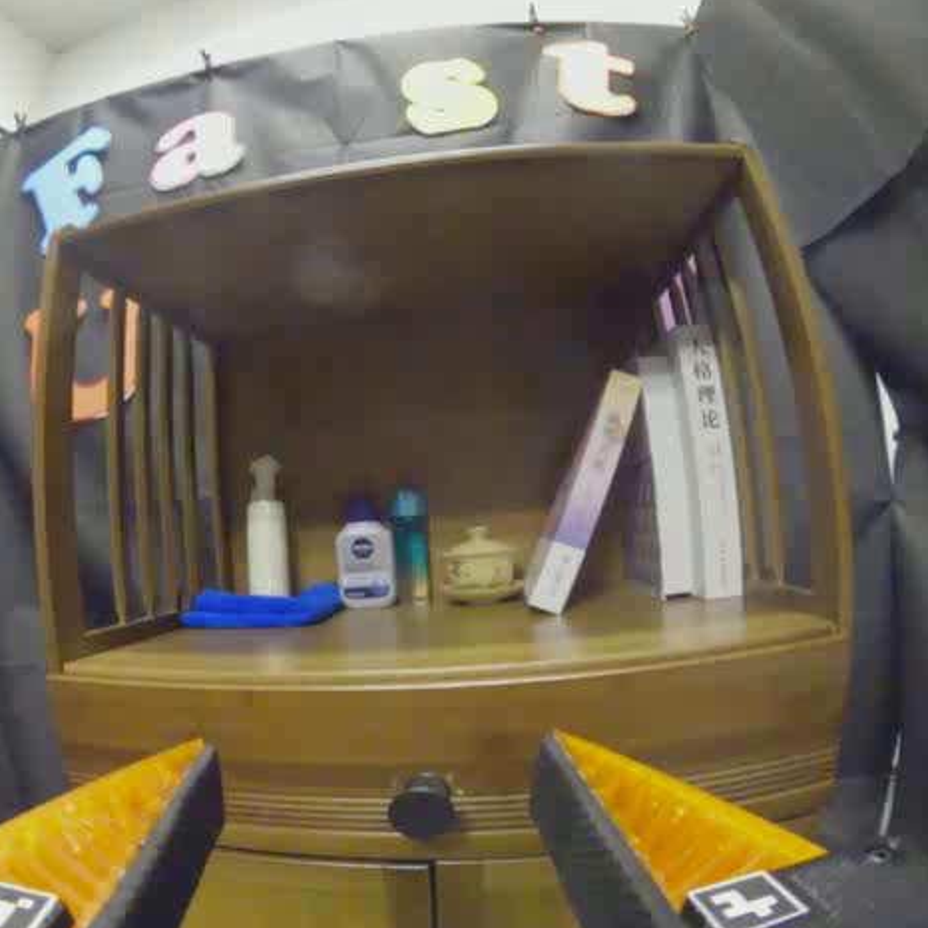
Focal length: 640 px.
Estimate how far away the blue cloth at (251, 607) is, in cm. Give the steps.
Real size ≈ 15.2 cm
Endpoints: (185, 611), (340, 603)
Apparent size = √((340 - 185)² + (611 - 603)²) = 155 px
Distance = focal length · real size / apparent size = 640 · 15.2 / 155 = 62.8 cm
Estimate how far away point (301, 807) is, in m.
0.36
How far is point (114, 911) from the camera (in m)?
0.07
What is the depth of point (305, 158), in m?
1.11
